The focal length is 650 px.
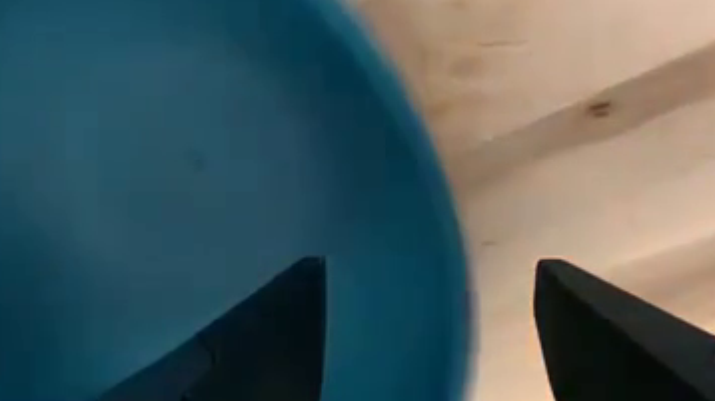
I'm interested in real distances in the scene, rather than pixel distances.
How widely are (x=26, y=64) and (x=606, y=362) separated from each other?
0.506 ft

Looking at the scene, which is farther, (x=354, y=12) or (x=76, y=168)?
(x=76, y=168)

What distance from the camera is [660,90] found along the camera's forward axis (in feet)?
0.464

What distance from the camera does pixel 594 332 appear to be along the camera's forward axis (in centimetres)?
8.3

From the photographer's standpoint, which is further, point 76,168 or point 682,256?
point 76,168

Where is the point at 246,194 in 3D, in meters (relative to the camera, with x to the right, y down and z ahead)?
(-0.029, -0.002, 0.171)

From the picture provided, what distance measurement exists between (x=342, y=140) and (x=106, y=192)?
0.070 metres

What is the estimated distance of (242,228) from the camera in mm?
175

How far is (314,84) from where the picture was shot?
154 mm

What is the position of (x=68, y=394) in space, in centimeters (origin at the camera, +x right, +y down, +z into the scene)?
(-8.7, 5.8, 19.6)

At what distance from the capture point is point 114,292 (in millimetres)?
191

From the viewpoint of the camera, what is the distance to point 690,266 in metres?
0.156

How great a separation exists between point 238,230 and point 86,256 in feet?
0.158

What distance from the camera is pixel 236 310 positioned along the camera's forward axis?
0.272 ft

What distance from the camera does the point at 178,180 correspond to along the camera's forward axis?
17.3cm

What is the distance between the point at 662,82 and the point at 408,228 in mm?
68

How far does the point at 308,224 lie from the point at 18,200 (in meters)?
0.084

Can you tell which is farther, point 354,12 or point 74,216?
point 74,216

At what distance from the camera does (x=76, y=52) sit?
0.533 ft

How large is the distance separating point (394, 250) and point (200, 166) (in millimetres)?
55

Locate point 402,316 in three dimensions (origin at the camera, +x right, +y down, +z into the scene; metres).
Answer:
(0.012, 0.031, 0.174)
